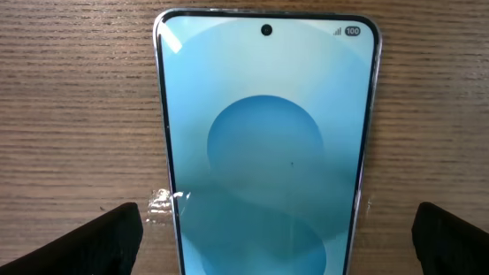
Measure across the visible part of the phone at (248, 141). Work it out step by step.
Actual size ≈ 7.4 cm
Edge pixels: (166, 141), (365, 141)
Apparent size = 365 - 166 = 199 px
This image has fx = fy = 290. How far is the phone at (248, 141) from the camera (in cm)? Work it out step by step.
Distance = focal length * actual size / apparent size = 290 * 7.4 / 199 = 10.8 cm
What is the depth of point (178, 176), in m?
0.111
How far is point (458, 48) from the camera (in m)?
0.101
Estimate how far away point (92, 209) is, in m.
0.119
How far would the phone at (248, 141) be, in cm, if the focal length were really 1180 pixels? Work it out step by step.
Distance = focal length * actual size / apparent size = 1180 * 7.4 / 199 = 43.9 cm
